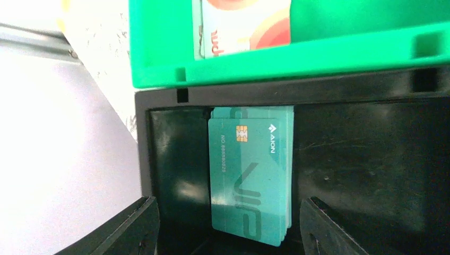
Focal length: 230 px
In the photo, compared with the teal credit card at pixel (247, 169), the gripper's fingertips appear lower.
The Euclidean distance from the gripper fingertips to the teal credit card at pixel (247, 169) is 6.2 cm.
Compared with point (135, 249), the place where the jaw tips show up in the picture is higher.
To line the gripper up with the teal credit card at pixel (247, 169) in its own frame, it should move 1.2 cm to the right and 2.1 cm down.
